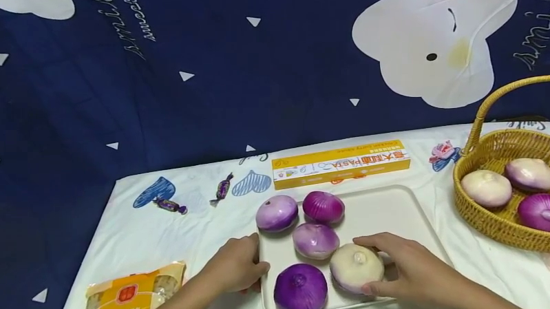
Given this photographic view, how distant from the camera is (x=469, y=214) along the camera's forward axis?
522 mm

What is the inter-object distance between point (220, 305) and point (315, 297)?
158 mm

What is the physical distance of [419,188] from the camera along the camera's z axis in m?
0.60

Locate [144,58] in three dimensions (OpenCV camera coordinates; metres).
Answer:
(-0.221, -0.181, 0.557)

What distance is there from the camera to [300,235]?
0.52 m

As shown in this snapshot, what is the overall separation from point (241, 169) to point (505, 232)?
0.50 metres

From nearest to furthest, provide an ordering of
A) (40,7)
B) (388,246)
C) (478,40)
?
1. (388,246)
2. (40,7)
3. (478,40)

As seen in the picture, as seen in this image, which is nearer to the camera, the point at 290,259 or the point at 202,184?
the point at 290,259

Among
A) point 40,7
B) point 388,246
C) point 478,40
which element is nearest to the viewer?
point 388,246

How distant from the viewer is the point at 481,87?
2.036ft

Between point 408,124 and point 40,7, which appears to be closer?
point 40,7

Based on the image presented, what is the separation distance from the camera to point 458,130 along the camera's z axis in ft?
2.39

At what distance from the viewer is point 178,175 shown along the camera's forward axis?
755mm

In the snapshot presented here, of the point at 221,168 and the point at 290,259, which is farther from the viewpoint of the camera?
the point at 221,168

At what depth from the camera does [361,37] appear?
0.53 metres

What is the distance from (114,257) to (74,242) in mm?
75

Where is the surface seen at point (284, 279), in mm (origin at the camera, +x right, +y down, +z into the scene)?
(15, 201, 481)

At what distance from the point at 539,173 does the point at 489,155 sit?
104mm

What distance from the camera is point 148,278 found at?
21.57 inches

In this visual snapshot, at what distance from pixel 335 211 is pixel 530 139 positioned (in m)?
0.41

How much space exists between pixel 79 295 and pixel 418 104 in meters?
0.73

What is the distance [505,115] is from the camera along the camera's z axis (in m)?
0.70

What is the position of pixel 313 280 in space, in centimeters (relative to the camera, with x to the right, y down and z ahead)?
(5.6, 19.9, 47.3)
